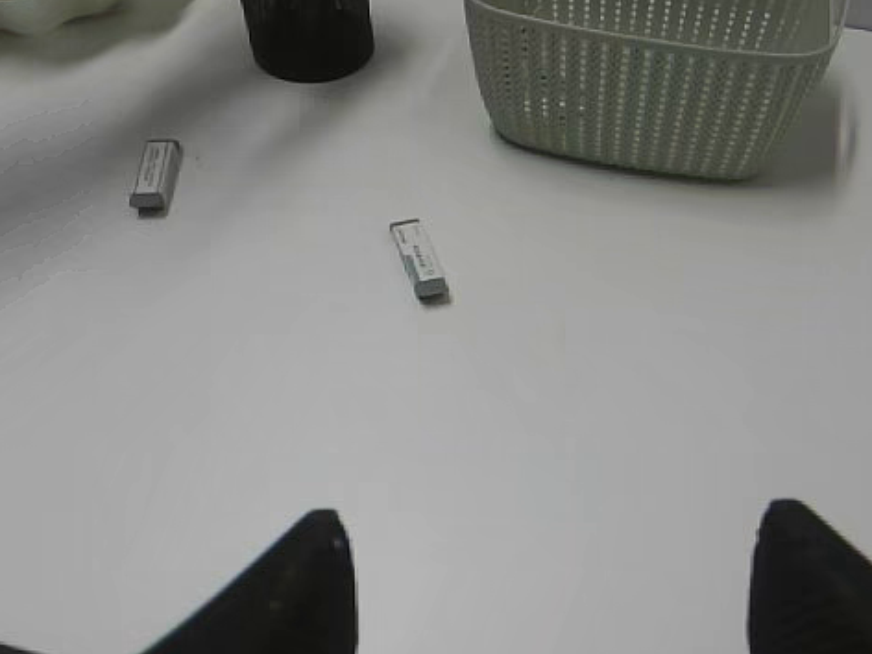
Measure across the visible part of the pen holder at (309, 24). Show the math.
True span ≈ 7.4 cm
Edges: (250, 31), (372, 31)
Span in pixels = 372 − 250 = 122 px
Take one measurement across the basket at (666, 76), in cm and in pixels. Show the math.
True span ≈ 18.6 cm
Edges: (477, 79), (819, 79)
Span in pixels = 819 − 477 = 342 px
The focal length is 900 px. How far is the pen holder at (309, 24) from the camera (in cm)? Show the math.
Distance from the camera = focal length × true span / span in pixels = 900 × 7.4 / 122 = 54.6 cm
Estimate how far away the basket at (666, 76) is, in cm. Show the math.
Distance from the camera = focal length × true span / span in pixels = 900 × 18.6 / 342 = 48.9 cm
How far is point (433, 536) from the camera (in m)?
0.379
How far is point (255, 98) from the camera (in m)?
0.558
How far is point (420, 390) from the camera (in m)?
0.426
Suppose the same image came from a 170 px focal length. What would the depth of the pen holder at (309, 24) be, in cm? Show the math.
Distance from the camera = focal length × true span / span in pixels = 170 × 7.4 / 122 = 10.3 cm
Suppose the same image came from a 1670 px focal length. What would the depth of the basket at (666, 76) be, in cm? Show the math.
Distance from the camera = focal length × true span / span in pixels = 1670 × 18.6 / 342 = 90.8 cm
